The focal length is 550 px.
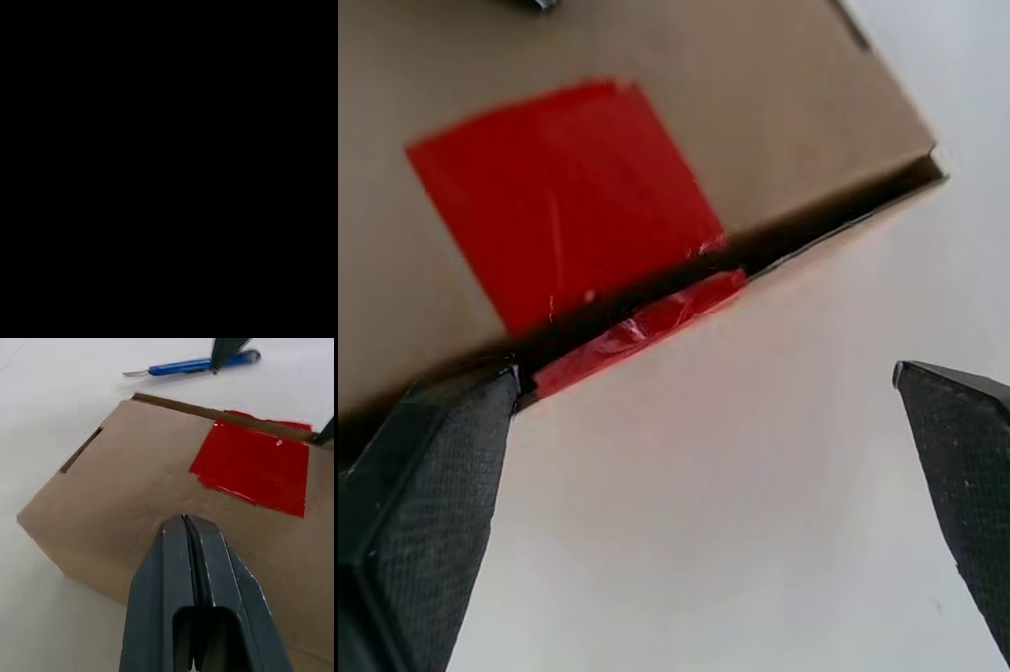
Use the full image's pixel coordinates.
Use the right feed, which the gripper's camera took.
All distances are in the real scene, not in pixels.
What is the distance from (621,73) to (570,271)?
4.7cm

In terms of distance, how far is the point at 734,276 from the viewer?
0.11 meters

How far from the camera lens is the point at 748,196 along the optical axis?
114 millimetres

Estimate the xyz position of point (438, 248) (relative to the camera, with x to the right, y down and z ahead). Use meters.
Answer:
(-0.043, -0.016, 0.101)

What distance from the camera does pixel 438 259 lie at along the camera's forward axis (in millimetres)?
101

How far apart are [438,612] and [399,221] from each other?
6.8 centimetres

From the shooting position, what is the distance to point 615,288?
0.10 m

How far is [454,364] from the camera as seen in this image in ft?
0.32

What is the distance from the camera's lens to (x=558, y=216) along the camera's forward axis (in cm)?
10.6

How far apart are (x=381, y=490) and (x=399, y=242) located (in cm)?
5.6

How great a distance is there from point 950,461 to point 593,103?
95 mm

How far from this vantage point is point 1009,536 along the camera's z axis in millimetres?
69

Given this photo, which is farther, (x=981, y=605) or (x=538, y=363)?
(x=538, y=363)

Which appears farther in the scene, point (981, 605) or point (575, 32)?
point (575, 32)

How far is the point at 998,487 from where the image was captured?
0.07m

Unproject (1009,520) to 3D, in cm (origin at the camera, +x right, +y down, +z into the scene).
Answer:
(4.3, 2.4, 6.9)

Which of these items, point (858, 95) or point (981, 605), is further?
point (858, 95)
